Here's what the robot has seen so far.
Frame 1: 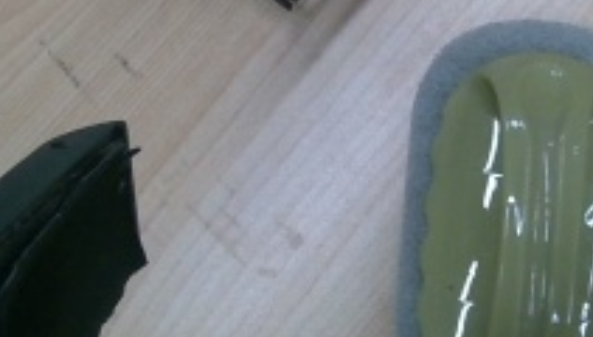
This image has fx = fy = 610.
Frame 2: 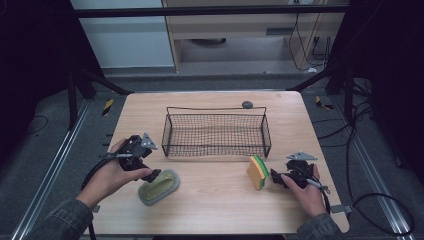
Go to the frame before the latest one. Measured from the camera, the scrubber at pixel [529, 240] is 16.7 cm away.
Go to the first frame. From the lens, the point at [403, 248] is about 21.3 cm away.
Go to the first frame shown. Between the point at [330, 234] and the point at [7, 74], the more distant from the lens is the point at [7, 74].
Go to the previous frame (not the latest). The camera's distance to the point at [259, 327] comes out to 23.4 cm.
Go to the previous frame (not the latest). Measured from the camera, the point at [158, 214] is 24.8 cm away.
